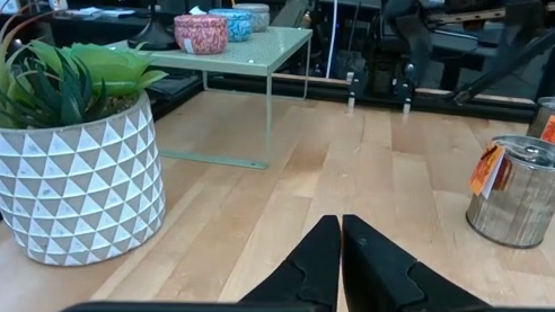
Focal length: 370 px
Which object has the greater depth, the point at (237,237) or the point at (206,118)? Format: JSON
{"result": "point at (206,118)"}

What's the distance from my viewpoint to the point at (35,96) in inches? Format: JSON
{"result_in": 10.5}

How far does the point at (521,128) lie from the point of view of this shot in inches? Format: JSON
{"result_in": 24.4}

Tell me the distance from the camera to the point at (151,178). Answer in inches. Format: JSON
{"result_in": 13.0}

